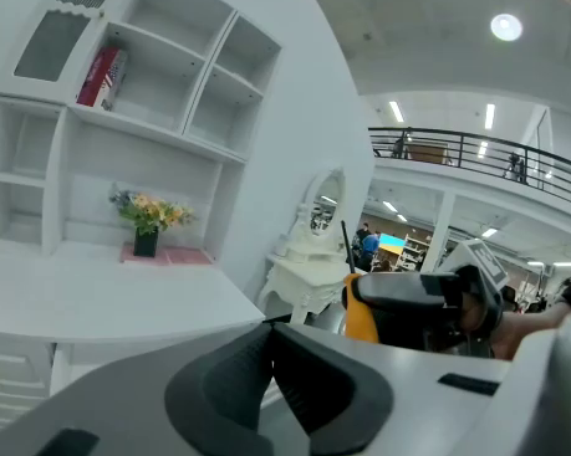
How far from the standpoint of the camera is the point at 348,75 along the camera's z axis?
59.41 inches

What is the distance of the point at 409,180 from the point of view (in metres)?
3.70

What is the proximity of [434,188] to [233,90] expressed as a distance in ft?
13.67

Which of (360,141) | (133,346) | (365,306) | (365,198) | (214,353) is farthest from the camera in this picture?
(365,198)

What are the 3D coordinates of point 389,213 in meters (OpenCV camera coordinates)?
(3.200, -0.474, 5.398)

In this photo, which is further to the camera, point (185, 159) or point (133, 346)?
point (185, 159)

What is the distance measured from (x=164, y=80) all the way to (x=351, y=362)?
1.09 m

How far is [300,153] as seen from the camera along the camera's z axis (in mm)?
1328

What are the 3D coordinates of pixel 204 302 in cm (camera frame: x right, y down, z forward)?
(-26.5, 24.7, 55.8)

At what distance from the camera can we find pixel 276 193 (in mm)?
1280

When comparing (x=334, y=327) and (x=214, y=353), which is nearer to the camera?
(x=214, y=353)

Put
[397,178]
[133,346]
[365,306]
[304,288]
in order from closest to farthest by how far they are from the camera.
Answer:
[365,306]
[133,346]
[304,288]
[397,178]

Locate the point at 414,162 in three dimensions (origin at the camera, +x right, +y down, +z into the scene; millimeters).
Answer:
(2834, -1454, 3605)

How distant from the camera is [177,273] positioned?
0.66m

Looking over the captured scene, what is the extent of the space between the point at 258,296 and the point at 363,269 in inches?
128.23

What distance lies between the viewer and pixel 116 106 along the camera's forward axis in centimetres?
53.8

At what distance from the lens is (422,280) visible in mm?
134

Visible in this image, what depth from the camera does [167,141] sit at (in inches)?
26.07

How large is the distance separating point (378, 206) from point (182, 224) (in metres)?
5.81

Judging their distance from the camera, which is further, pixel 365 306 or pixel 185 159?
pixel 185 159

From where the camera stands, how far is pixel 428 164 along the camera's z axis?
337.9 cm

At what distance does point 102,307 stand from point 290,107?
4.588ft

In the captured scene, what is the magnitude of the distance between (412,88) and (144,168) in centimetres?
549.9
